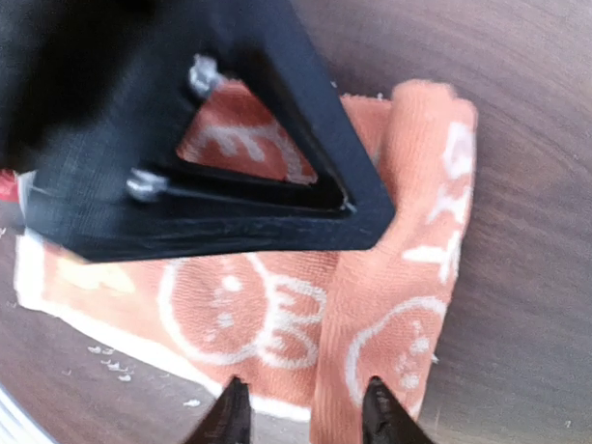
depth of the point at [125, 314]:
0.124 m
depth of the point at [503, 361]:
0.118 m
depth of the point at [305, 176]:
0.116 m
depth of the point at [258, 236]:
0.075 m
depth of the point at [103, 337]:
0.133 m
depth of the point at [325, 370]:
0.096 m
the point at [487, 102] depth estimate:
0.124 m
